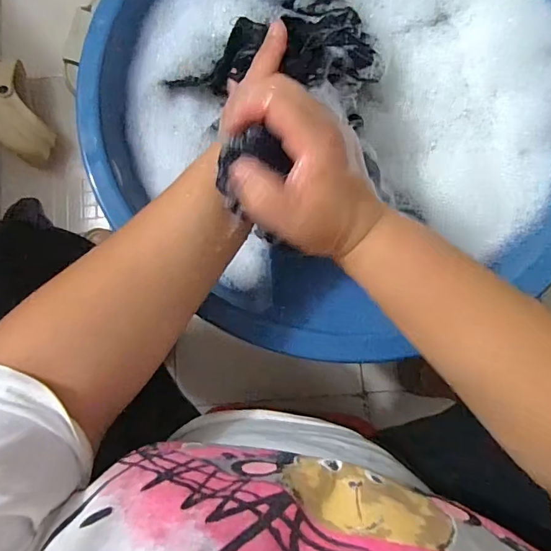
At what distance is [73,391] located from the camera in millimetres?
266

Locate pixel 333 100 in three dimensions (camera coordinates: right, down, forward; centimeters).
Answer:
(4.5, -14.2, 35.6)

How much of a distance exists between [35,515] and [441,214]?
0.398 m

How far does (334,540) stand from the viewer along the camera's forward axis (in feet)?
0.717

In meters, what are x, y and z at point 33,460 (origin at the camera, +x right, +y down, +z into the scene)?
(-0.123, 0.090, 0.236)

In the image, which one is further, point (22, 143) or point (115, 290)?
point (22, 143)

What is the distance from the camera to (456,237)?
0.452 metres

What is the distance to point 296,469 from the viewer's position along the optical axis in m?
0.237

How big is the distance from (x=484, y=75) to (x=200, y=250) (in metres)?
0.356

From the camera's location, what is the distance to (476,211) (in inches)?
17.90

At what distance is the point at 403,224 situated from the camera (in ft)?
0.923

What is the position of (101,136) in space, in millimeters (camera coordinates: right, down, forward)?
(-161, -130, 398)

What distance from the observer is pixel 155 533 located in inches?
7.81

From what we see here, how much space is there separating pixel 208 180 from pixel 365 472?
0.638 feet

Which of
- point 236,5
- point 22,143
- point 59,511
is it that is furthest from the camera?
point 22,143

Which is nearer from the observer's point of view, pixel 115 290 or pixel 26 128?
pixel 115 290

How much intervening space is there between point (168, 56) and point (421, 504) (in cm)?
43.3

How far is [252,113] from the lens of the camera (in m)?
0.251

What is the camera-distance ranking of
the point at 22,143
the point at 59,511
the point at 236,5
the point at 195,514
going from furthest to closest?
the point at 22,143
the point at 236,5
the point at 59,511
the point at 195,514

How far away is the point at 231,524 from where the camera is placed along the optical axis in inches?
7.87

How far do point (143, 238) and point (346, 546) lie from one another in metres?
0.190

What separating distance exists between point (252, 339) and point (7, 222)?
53.7 cm
